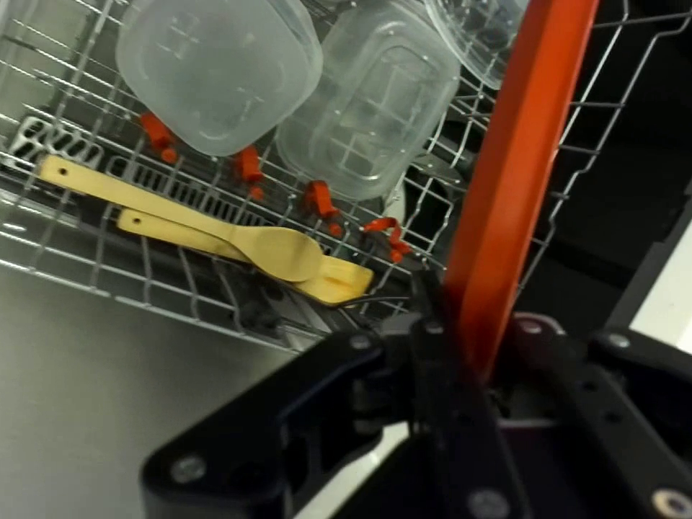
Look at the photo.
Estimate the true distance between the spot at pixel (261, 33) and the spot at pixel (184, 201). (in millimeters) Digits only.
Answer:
203
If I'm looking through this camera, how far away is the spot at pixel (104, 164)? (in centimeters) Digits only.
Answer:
54.7
